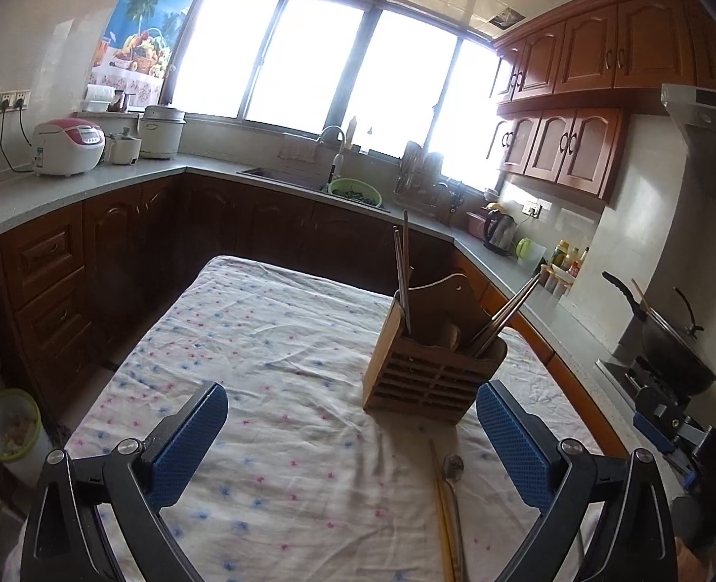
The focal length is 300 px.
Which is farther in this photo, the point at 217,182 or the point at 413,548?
the point at 217,182

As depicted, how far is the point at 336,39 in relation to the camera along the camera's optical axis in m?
1.635

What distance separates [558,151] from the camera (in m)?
1.112

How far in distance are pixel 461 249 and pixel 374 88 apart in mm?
1350

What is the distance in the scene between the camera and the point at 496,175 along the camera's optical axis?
2.070 meters

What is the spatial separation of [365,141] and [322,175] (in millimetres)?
371

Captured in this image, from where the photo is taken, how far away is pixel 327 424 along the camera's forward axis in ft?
1.082

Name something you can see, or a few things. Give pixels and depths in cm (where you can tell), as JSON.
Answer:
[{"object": "cloth-covered table", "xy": [265, 367], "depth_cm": 38.2}, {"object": "grey counter", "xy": [67, 189]}, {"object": "metal spoon", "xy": [454, 468], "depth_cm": 29.9}, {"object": "sink", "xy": [285, 176]}, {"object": "slatted wooden utensil holder", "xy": [433, 381], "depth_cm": 35.5}, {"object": "stove", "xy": [617, 376]}]

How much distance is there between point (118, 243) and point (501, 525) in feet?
4.506

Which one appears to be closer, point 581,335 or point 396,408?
point 396,408

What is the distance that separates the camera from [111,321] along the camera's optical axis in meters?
0.972

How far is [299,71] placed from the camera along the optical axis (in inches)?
68.29

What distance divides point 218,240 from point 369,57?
1639 mm

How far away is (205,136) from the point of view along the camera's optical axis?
5.696 feet

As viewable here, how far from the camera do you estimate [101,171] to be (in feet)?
2.745

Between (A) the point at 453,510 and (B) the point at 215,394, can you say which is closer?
(B) the point at 215,394

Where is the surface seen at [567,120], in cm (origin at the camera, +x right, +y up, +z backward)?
(101.6, 82.2, -103.9)

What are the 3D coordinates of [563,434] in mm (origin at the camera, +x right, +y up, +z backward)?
(372, -255, -411)
